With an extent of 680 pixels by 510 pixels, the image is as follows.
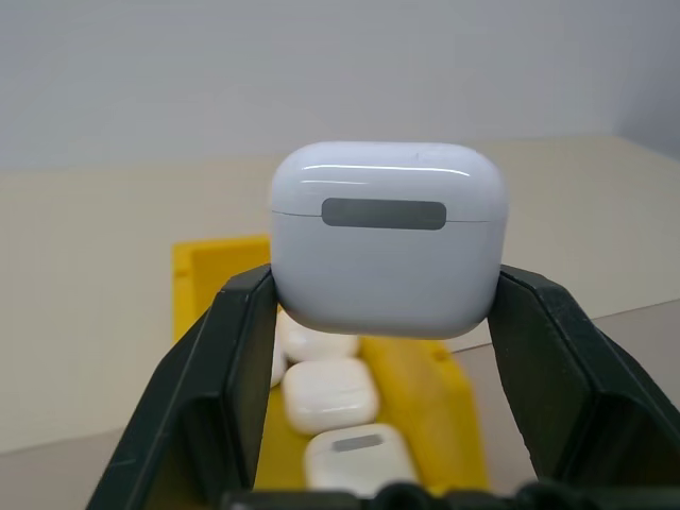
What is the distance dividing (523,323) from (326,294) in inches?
1.52

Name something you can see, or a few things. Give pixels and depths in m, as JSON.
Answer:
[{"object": "white case", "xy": [389, 238], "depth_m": 0.084}]

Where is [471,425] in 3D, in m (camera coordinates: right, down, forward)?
(0.054, 0.070, 0.171)

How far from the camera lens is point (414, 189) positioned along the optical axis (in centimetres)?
8.0

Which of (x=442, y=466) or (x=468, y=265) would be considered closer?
(x=468, y=265)

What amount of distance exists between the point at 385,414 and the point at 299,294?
16.3 centimetres

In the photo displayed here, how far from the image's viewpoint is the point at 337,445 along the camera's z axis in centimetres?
19.6

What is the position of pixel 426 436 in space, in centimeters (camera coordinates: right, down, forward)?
(4.1, 8.5, 19.7)

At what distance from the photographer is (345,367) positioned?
23.1cm

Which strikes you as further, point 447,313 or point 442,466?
point 442,466

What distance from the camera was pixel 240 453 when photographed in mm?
65

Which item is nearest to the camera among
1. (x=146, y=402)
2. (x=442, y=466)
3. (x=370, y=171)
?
(x=146, y=402)

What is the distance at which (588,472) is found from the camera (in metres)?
0.064

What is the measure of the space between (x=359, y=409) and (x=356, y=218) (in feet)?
0.498

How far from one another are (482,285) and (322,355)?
165 millimetres

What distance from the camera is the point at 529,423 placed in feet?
0.241

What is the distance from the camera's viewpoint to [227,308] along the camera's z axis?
0.074 metres

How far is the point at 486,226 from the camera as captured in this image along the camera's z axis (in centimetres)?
8.1
